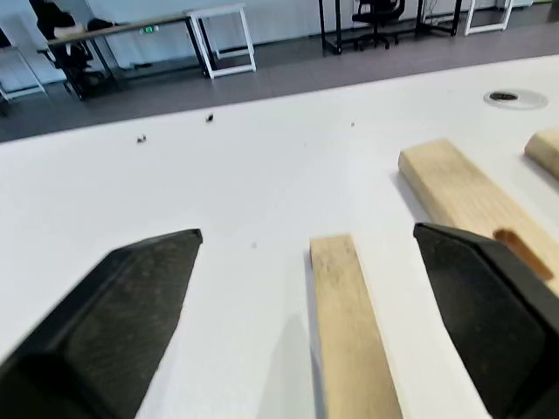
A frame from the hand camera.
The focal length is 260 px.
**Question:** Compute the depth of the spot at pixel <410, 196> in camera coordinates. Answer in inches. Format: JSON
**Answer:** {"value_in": 8.2}

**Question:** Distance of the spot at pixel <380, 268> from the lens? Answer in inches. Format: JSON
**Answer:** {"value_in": 6.4}

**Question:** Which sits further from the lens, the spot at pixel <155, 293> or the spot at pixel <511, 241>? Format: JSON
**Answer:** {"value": "spot at pixel <511, 241>"}

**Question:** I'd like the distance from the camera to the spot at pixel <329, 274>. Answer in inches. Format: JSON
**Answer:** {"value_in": 5.7}

